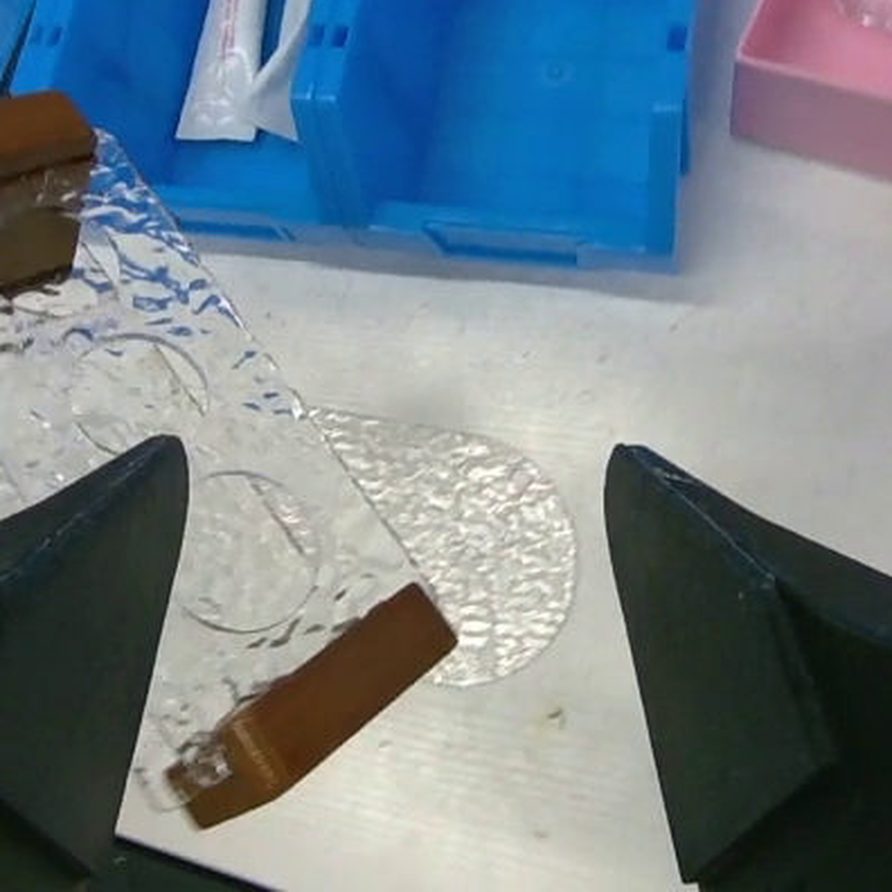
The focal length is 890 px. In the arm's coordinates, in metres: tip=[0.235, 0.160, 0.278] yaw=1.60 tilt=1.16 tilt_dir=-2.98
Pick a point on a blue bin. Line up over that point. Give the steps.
Blue bin: pixel (492, 86)
Where the gripper would land: (581, 545)
Offset right in the picture ≈ -0.034 m
Offset up in the picture ≈ 0.239 m
Picture right, in the arm's axes = (cos(yaw), sin(yaw)) = (cos(1.60), sin(1.60)) = (-0.029, 1.000)
Picture up, in the arm's axes = (-sin(yaw), cos(yaw)) = (-1.000, -0.029)
Move = offset right × picture right + offset up × picture up = -0.034 × (-0.029, 1.000) + 0.239 × (-1.000, -0.029) = (-0.238, -0.041) m
Target = tip + move = (0.235, 0.160) + (-0.238, -0.041) = (-0.003, 0.119) m
Length of the move = √((-0.238)² + (-0.041)²) = 0.242 m
Lined up before moving (within 0.02 m)? 0.242 ≥ 0.02, so no
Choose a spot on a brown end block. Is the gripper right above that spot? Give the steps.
Brown end block: pixel (282, 735)
Where the gripper would land: (581, 545)
Offset right in the picture ≈ -0.039 m
Offset up in the picture ≈ -0.051 m
Picture right, in the arm's axes = (cos(yaw), sin(yaw)) = (cos(1.60), sin(1.60)) = (-0.029, 1.000)
Picture up, in the arm's axes = (-sin(yaw), cos(yaw)) = (-1.000, -0.029)
Move = offset right × picture right + offset up × picture up = -0.039 × (-0.029, 1.000) + (-0.051) × (-1.000, -0.029) = (0.052, -0.038) m
Target = tip + move = (0.235, 0.160) + (0.052, -0.038) = (0.287, 0.122) m
Length of the move = √(0.052² + (-0.038)²) = 0.064 m
Lined up (within 0.02 m)? 0.064 ≥ 0.02, so no
